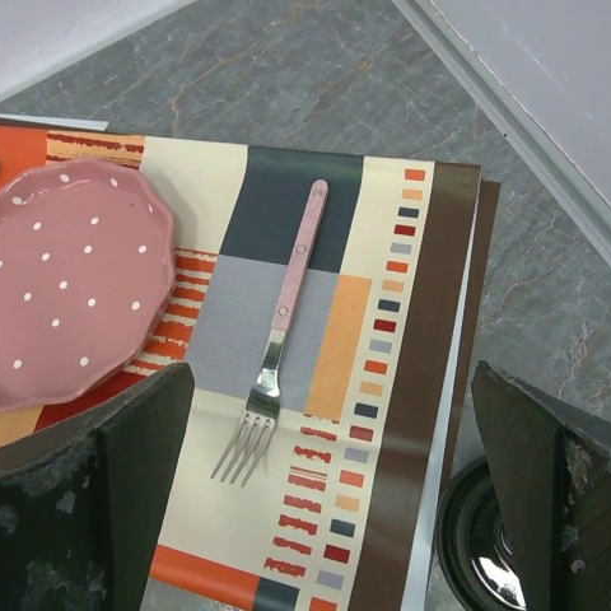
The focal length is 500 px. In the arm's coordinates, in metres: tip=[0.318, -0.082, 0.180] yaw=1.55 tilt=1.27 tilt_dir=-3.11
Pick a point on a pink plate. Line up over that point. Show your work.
Pink plate: pixel (54, 276)
Spot straight below the gripper: (384, 444)
Gap right in the picture ~ -0.240 m
Gap up in the picture ~ 0.127 m
Picture right, in the arm's axes = (cos(yaw), sin(yaw)) = (cos(1.55), sin(1.55)) = (0.021, 1.000)
Picture up, in the arm's axes = (-sin(yaw), cos(yaw)) = (-1.000, 0.021)
Move = gap right * picture right + gap up * picture up = -0.240 * (0.021, 1.000) + 0.127 * (-1.000, 0.021) = (-0.132, -0.237) m
Goal = tip + move = (0.318, -0.082) + (-0.132, -0.237) = (0.186, -0.319) m
Length of the move = sqrt((-0.132)**2 + (-0.237)**2) = 0.271 m
Lined up already (within 0.02 m)? 0.271 >= 0.02, so no
